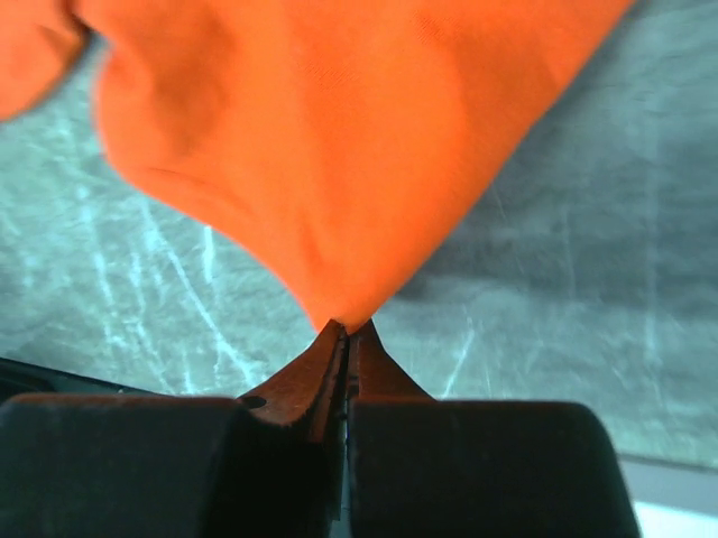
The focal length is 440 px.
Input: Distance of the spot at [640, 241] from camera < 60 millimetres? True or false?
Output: false
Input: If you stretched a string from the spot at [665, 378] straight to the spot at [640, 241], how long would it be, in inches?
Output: 2.2 inches
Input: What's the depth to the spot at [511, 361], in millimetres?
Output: 173 millimetres
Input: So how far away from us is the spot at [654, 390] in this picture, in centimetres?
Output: 15.5 centimetres
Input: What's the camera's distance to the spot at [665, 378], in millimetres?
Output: 150 millimetres
